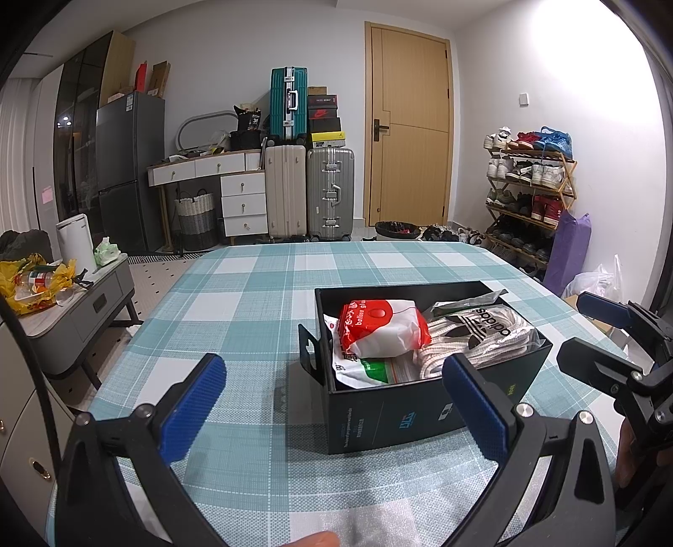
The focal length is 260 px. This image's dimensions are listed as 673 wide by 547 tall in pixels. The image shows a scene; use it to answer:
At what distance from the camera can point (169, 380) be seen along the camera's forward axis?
20.1 cm

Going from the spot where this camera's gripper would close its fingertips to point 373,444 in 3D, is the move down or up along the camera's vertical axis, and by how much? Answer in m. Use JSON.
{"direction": "down", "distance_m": 0.080}

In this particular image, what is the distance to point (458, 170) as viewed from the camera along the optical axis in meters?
2.303

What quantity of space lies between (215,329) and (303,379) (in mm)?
133

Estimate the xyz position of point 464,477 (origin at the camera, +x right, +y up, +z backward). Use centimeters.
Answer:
(9.1, -13.9, -12.5)

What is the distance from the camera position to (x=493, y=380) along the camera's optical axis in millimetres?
141

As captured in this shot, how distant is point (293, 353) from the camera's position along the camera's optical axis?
0.840 ft

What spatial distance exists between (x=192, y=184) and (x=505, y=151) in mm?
2485

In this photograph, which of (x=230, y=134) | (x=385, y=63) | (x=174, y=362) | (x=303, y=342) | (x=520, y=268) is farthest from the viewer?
(x=385, y=63)

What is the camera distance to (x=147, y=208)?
1.672 meters

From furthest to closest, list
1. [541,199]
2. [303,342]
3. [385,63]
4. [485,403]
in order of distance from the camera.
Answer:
1. [385,63]
2. [541,199]
3. [303,342]
4. [485,403]

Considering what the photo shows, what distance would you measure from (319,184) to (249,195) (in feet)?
1.715

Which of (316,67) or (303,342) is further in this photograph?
(316,67)

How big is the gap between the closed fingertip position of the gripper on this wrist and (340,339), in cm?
3.7

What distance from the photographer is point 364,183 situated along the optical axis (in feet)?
7.564

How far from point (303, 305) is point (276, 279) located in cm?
9.5

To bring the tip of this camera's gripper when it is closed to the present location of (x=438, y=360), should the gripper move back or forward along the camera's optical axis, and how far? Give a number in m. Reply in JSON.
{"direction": "forward", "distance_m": 0.022}

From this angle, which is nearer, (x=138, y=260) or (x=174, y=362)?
(x=174, y=362)

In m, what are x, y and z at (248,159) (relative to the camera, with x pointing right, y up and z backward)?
(-0.630, 0.878, -1.669)

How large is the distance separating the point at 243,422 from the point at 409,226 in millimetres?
1392

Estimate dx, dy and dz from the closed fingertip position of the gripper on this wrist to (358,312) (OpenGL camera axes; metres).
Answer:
(0.016, 0.012, -0.049)

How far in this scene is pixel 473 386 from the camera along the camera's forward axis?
7.5cm

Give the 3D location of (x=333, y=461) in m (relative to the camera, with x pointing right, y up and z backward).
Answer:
(-0.001, -0.126, -0.148)

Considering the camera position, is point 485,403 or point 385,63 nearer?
point 485,403

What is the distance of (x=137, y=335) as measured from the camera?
0.253 m

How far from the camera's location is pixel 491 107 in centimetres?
155.9

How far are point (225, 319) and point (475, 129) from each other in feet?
8.536
